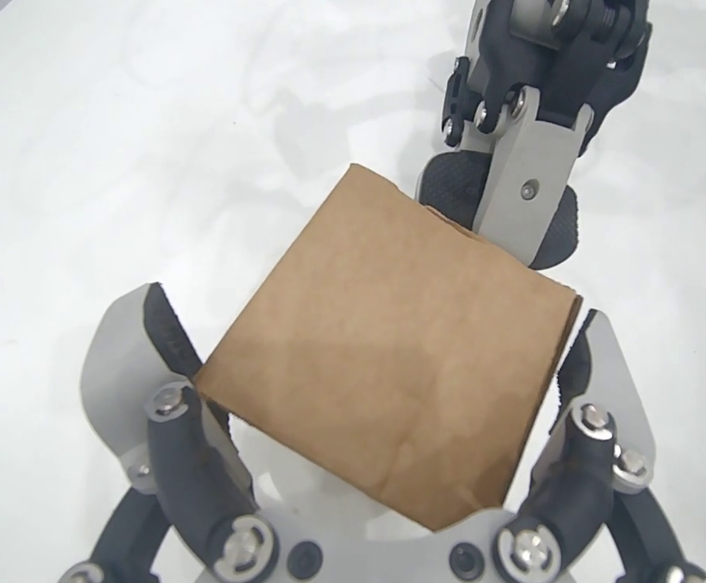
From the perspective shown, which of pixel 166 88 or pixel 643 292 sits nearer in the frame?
pixel 643 292

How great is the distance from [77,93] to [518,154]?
251mm

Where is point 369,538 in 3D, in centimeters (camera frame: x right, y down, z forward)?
(0.6, 9.9, 14.9)

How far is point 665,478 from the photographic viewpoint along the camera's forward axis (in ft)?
0.540

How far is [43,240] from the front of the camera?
0.615 ft

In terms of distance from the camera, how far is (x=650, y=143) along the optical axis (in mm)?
247

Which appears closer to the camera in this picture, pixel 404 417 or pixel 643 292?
pixel 404 417

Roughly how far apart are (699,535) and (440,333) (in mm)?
187

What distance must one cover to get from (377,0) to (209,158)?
0.598 ft

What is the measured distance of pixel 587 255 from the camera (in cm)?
20.8

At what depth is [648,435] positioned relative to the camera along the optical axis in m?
0.077

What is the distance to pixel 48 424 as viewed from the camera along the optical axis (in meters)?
0.157

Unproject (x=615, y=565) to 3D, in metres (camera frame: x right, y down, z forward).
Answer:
(0.116, 0.122, 0.150)

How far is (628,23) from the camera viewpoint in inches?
2.80

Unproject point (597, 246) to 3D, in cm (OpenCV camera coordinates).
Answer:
(14.6, -2.7, 21.1)

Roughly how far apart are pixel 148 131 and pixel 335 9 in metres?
0.157

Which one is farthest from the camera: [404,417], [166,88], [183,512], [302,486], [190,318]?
[166,88]

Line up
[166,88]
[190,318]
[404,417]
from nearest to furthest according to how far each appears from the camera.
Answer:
[404,417], [190,318], [166,88]

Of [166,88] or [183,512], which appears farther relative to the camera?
[166,88]

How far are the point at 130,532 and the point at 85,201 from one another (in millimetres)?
175

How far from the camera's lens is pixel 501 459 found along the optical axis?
0.088 meters

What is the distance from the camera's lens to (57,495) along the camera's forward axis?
146 mm

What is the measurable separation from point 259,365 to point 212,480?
0.028 meters
